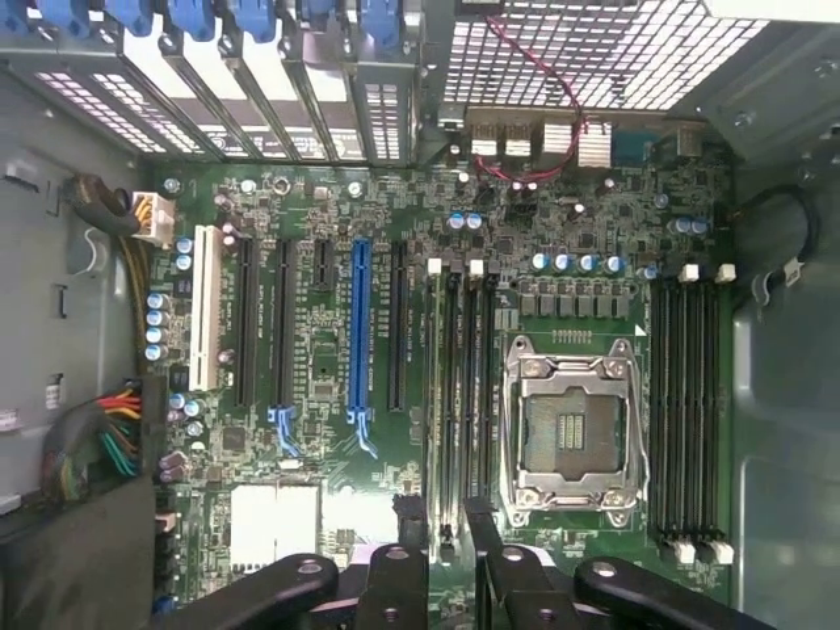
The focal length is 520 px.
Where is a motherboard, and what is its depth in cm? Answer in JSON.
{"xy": [436, 334], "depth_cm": 28.3}
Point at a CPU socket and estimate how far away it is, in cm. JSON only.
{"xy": [570, 427], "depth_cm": 28.2}
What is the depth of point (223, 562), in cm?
27.8
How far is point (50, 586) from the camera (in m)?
0.181
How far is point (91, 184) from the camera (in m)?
0.224
